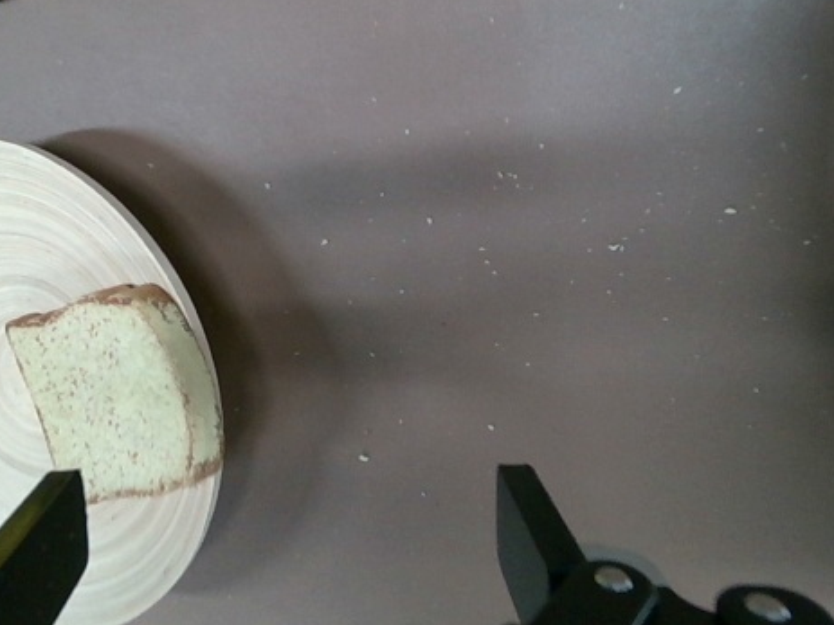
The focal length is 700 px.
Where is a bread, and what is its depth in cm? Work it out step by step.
Location: (114, 368)
Edge pixels: (87, 296), (160, 492)
Size in pixels = √((160 − 87)² + (492 − 296)²) = 209 px
Actual size ≈ 11.7 cm
Depth = focal length × actual size / size in pixels = 700 × 11.7 / 209 = 39.2 cm
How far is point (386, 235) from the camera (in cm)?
35.3
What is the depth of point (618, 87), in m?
0.30
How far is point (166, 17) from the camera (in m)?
0.38
